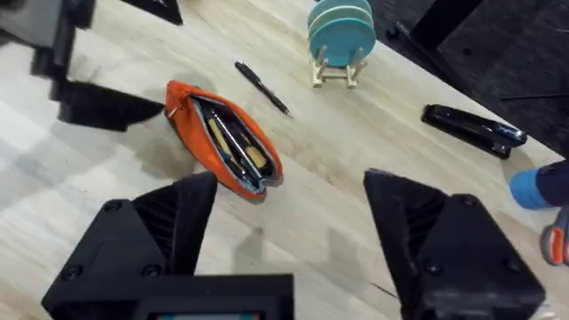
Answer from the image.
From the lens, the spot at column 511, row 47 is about 72.1 inches away.
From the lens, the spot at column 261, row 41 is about 24.5 inches away.
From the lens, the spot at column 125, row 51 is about 22.7 inches away.
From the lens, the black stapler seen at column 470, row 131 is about 23.8 inches away.
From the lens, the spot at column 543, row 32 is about 74.7 inches away.
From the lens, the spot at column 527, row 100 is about 69.2 inches away.
